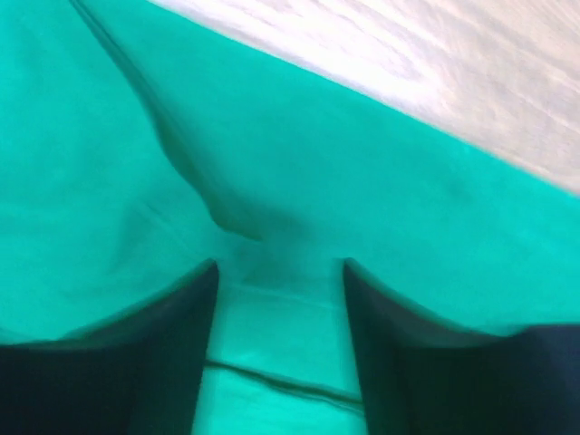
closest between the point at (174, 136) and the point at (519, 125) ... the point at (174, 136)
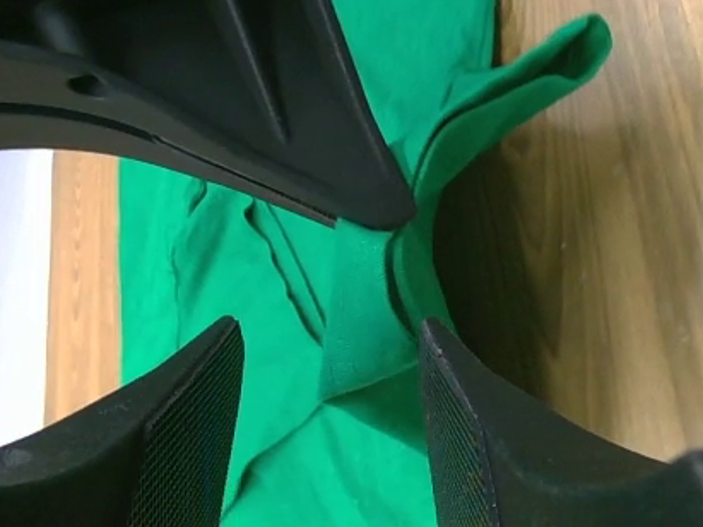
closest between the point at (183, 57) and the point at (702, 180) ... the point at (183, 57)
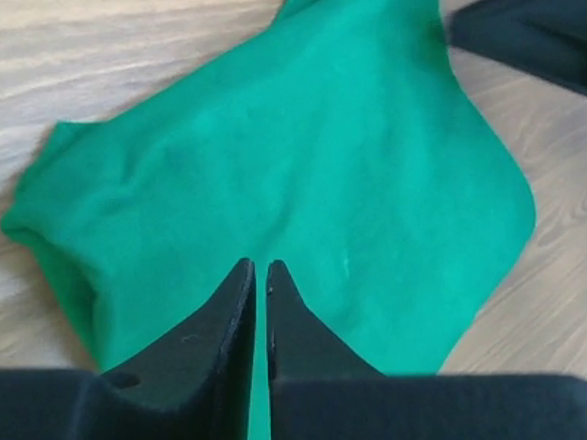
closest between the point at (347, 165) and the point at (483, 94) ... the point at (347, 165)
